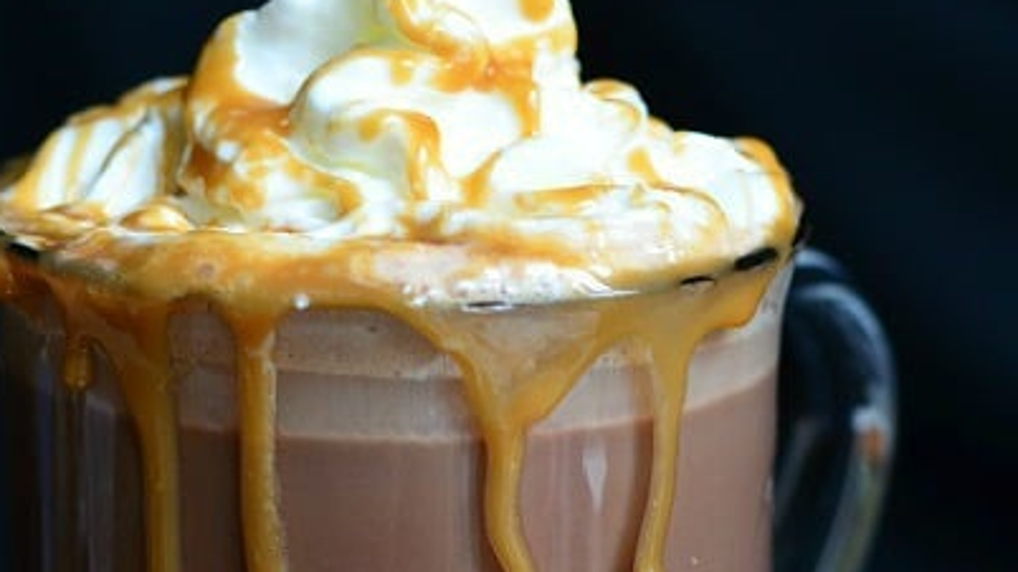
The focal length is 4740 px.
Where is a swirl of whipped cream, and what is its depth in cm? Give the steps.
Position in the image: (414, 125)
Endpoints: (64, 125), (786, 178)
Apparent span = sqrt((786 - 64)^2 + (178 - 125)^2) = 724 px
True span: about 8.2 cm
Distance from the camera = focal length * true span / apparent span = 4740 * 8.2 / 724 = 53.7 cm
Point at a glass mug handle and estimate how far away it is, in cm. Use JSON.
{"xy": [824, 469], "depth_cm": 61.2}
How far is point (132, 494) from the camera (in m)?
0.530
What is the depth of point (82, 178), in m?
0.551
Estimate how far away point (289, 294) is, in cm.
50.9
